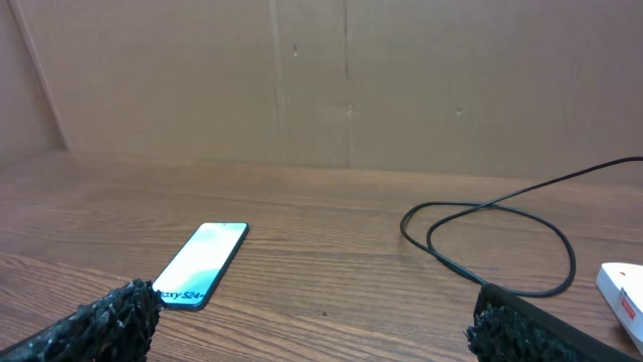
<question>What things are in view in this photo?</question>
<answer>A phone-like device, a looped black cable, a white object at the right edge and two dark gripper fingers are on or above a wooden surface, with a tan wall behind.</answer>
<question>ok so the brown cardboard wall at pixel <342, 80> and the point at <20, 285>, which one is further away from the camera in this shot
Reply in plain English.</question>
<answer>In terms of distance to the camera, between the brown cardboard wall at pixel <342, 80> and the point at <20, 285> the larger belongs to the brown cardboard wall at pixel <342, 80>.</answer>
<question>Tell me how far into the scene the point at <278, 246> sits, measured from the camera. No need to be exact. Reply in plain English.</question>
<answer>The point at <278, 246> is at a depth of 43 cm.</answer>
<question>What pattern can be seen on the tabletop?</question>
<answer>It has a brown wood grain with darker streaks running across it.</answer>
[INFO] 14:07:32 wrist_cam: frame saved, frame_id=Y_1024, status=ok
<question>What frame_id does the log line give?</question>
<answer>Y_1024</answer>
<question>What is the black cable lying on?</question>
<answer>A brown wooden surface</answer>
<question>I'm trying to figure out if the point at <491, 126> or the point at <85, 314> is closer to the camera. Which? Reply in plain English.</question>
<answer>Of the point at <491, 126> and the point at <85, 314>, nearest the camera position is the point at <85, 314>.</answer>
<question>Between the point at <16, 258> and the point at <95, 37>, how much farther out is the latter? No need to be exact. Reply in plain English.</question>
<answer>With the point at <16, 258> set to zero depth, the point at <95, 37> sits at 28 cm.</answer>
